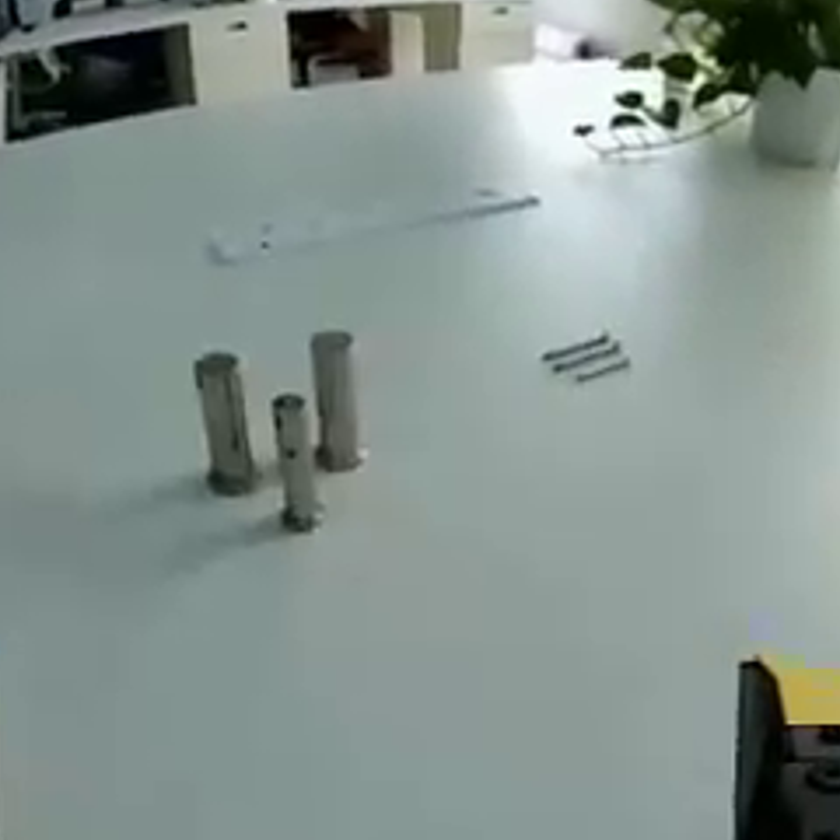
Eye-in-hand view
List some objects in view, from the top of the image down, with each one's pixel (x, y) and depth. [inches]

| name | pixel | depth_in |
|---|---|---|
| metal cylinder | [337, 446] | 13.5 |
| metal cylinder | [232, 467] | 13.1 |
| metal cylinder | [302, 509] | 12.3 |

